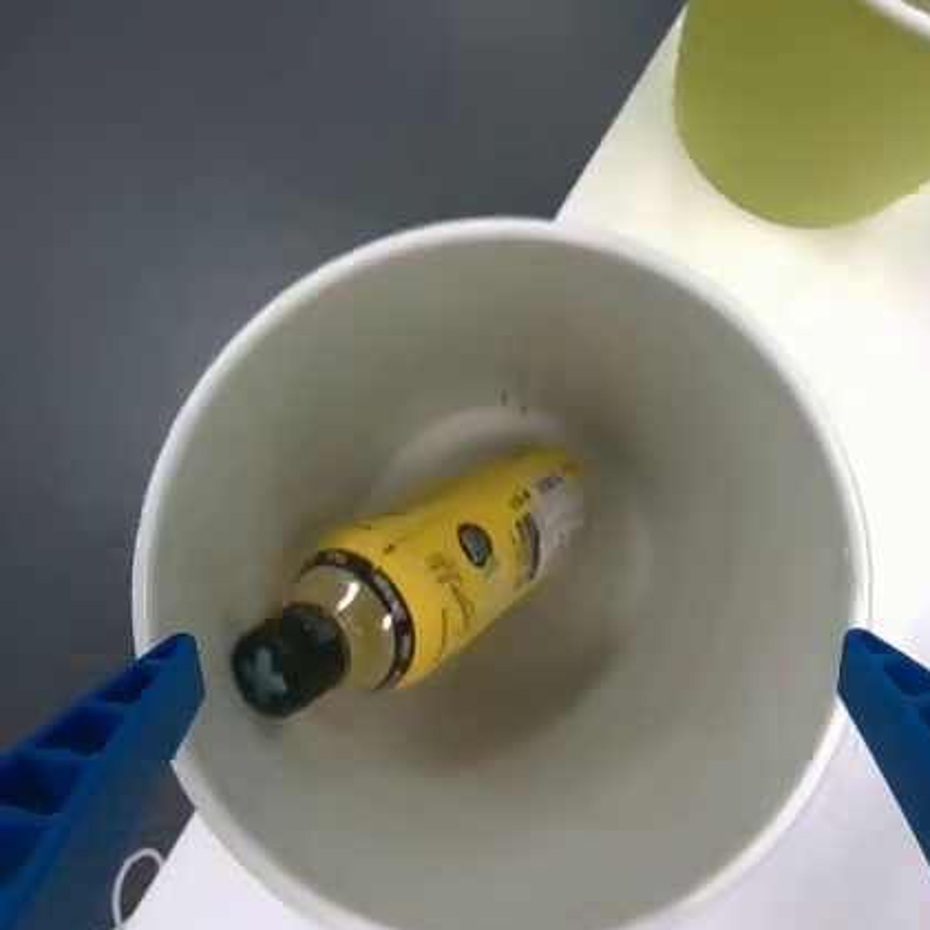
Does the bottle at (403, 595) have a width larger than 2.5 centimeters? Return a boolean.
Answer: true
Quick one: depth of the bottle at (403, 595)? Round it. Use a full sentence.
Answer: The z-distance from the camera to the bottle at (403, 595) is 0.30 meters.
